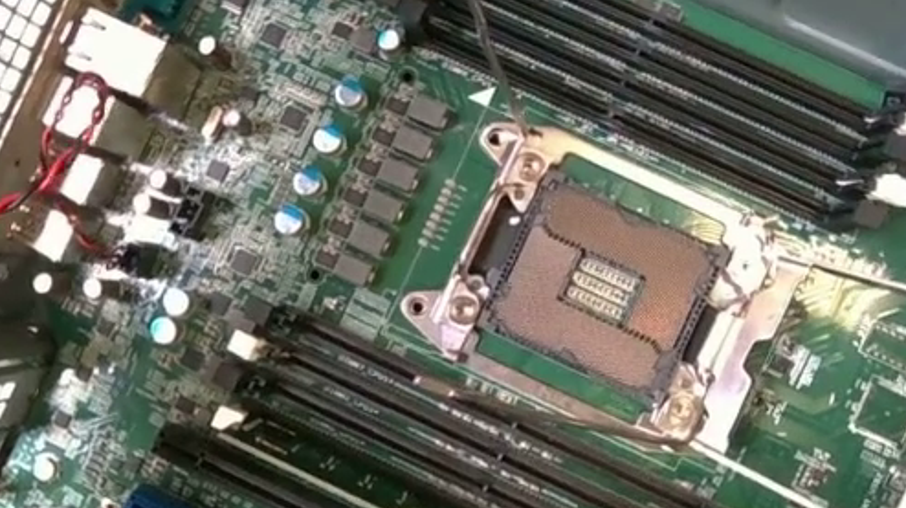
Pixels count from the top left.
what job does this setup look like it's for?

It looks like installing or removing a processor on a computer motherboard.

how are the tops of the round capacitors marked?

part blue, part silvery white

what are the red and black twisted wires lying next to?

the metal port housings at the board's edge

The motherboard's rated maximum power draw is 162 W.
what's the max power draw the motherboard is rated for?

162 W

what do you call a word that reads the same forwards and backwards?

a palindrome

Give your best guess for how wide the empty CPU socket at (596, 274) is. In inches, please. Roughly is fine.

roughly 2 in

